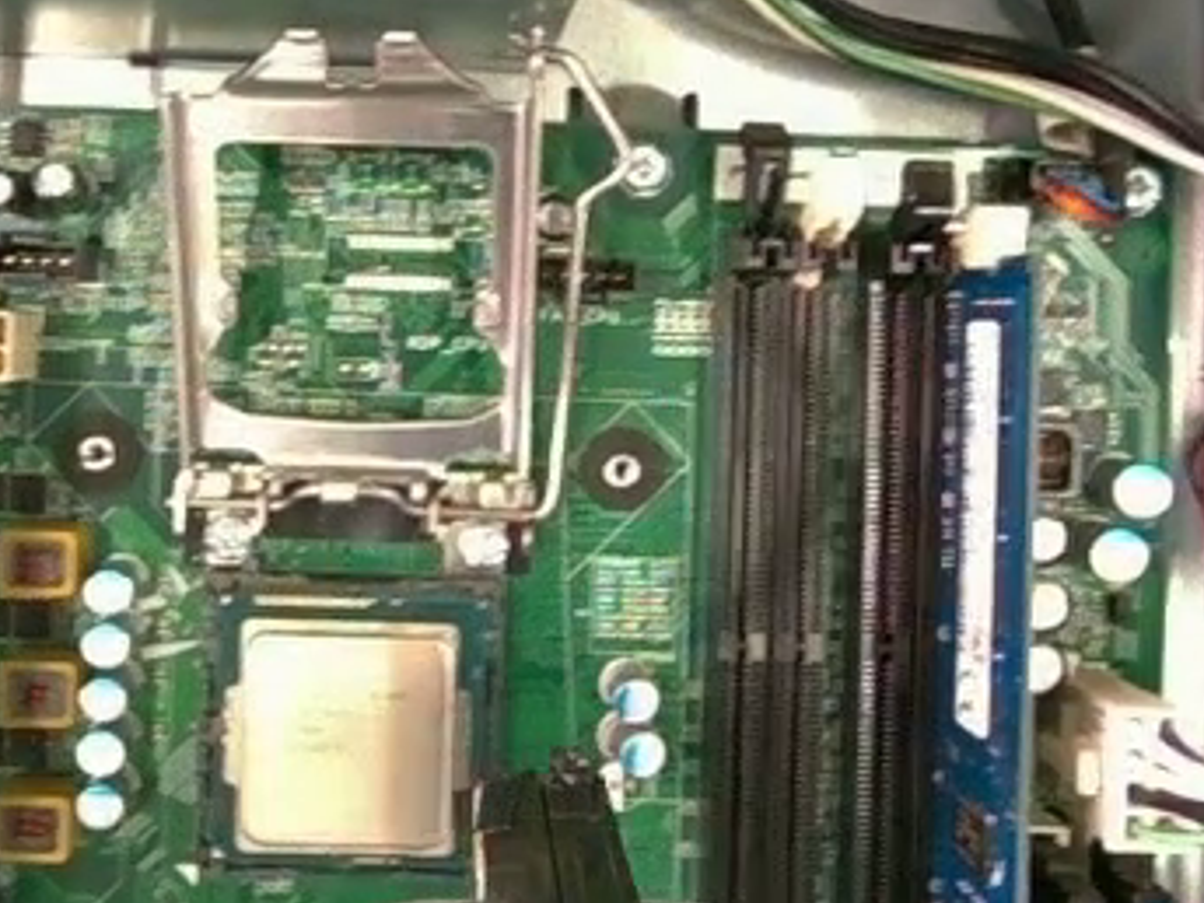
Before I do anything, I need to know how wide the cpu near (351, 733) is. Answer in m. Leave out the unit. Answer: 0.034
Estimate the camera's range to the cpu near (351, 733). Answer in m. Leave out the unit. Answer: 0.194
